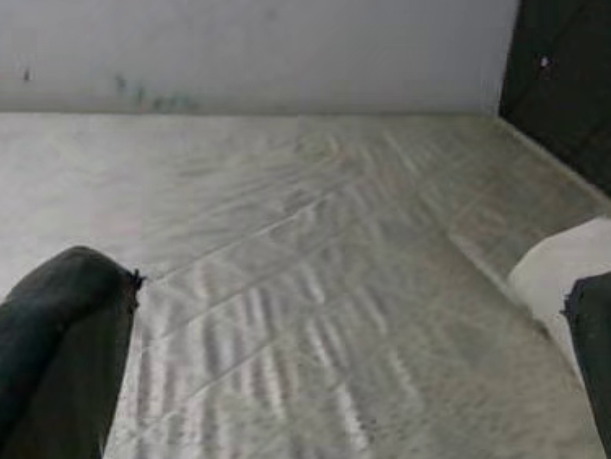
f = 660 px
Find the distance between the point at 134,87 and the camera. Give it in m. The point at 134,87 lies at roughly 1.353 m from the camera.
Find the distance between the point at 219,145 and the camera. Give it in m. The point at 219,145 lies at roughly 1.228 m from the camera.
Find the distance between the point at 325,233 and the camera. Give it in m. The point at 325,233 lies at roughly 0.954 m from the camera.
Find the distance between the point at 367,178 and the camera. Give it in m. The point at 367,178 lies at roughly 1.141 m from the camera.
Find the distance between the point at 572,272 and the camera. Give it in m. The point at 572,272 lies at roughly 0.741 m from the camera.
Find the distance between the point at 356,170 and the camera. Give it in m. The point at 356,170 lies at roughly 1.166 m from the camera.
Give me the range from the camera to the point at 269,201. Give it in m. The distance from the camera to the point at 269,201 is 1.039 m.
